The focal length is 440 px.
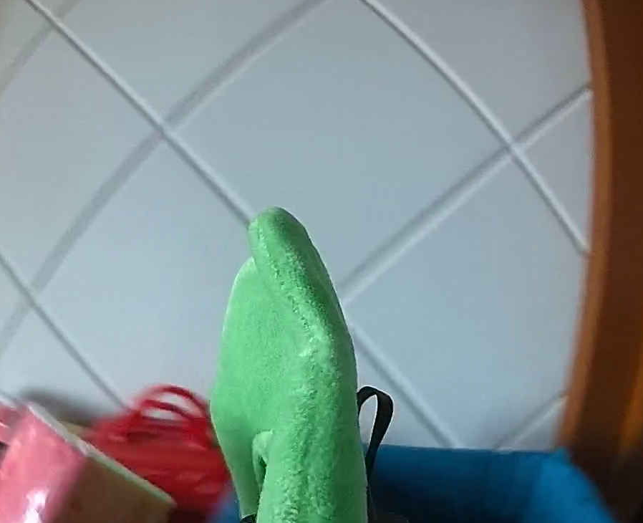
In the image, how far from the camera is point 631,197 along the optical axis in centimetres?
59.0

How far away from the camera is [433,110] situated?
700mm

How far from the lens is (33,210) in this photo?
745 millimetres

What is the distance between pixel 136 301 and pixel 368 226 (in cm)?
42.7

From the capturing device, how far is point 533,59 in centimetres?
67.7

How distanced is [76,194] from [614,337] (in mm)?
979

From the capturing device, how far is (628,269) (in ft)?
1.957

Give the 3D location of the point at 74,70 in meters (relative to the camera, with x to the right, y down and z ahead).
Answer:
(-0.479, -0.408, 0.728)

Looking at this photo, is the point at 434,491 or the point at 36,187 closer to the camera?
the point at 434,491

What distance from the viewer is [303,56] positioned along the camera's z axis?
0.707 meters

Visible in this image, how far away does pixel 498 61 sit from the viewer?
68.3 cm

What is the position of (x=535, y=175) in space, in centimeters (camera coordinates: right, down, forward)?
(36.4, -16.3, 69.7)

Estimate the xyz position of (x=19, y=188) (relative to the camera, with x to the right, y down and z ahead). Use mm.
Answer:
(-606, -183, 744)

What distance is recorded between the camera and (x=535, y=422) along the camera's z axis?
72.4cm

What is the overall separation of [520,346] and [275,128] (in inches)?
22.14

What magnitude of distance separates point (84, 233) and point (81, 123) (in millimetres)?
217

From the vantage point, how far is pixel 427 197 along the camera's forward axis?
711 mm

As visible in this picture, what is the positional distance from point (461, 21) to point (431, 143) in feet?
0.816

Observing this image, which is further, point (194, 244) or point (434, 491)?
point (194, 244)

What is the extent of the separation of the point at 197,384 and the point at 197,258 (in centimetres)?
22.5
